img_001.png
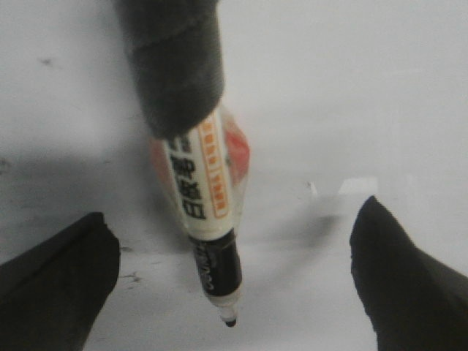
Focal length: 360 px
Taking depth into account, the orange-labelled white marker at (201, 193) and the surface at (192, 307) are 0.092 metres apart.
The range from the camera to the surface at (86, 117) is 0.109 metres.
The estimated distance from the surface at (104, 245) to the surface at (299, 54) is 0.076 metres.
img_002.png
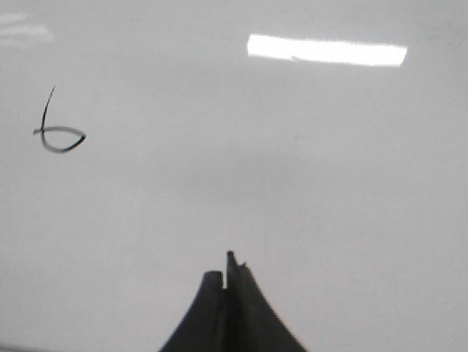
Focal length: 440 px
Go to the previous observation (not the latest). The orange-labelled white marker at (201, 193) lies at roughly 0.094 metres from the camera.
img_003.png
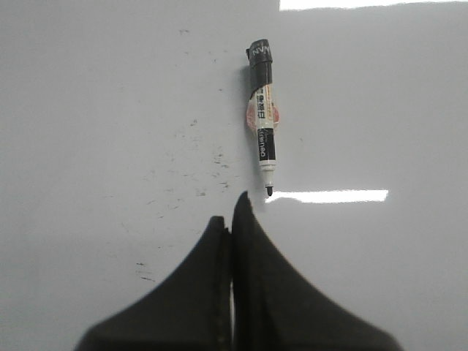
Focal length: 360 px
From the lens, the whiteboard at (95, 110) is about 0.328 metres away.
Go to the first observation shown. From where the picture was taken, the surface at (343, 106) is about 0.112 metres away.
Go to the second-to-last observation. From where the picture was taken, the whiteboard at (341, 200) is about 0.402 metres away.
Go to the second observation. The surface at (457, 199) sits 0.390 metres from the camera.
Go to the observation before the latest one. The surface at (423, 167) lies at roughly 0.388 metres from the camera.
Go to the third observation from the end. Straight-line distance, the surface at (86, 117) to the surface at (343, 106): 0.079 metres.
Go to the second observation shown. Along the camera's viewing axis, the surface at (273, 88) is 0.389 metres out.
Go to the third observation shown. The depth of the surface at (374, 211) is 0.314 metres.
